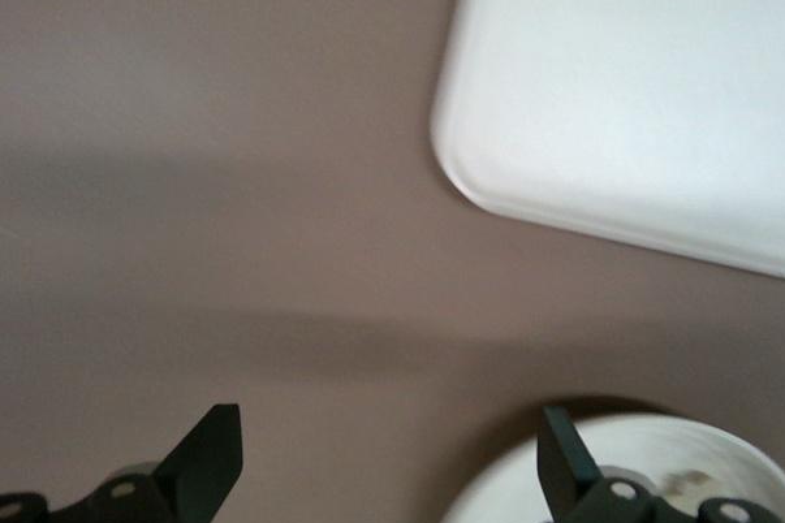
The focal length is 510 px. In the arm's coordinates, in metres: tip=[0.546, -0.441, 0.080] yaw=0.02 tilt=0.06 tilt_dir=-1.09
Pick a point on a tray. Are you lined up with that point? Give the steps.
Tray: at (651, 96)
Going straight down, the gripper lands at: (395, 346)
Offset right in the picture ~ 0.121 m
Offset up in the picture ~ 0.117 m
Picture right, in the arm's axes = (cos(yaw), sin(yaw)) = (cos(0.02), sin(0.02)) = (1.000, 0.020)
Picture up, in the arm's axes = (-sin(yaw), cos(yaw)) = (-0.020, 1.000)
Move = offset right * picture right + offset up * picture up = 0.121 * (1.000, 0.020) + 0.117 * (-0.020, 1.000) = (0.119, 0.119) m
Goal = tip + move = (0.546, -0.441) + (0.119, 0.119) = (0.665, -0.322) m
Length of the move = sqrt(0.119**2 + 0.119**2) = 0.168 m
Lined up (within 0.02 m)? 0.168 >= 0.02, so no
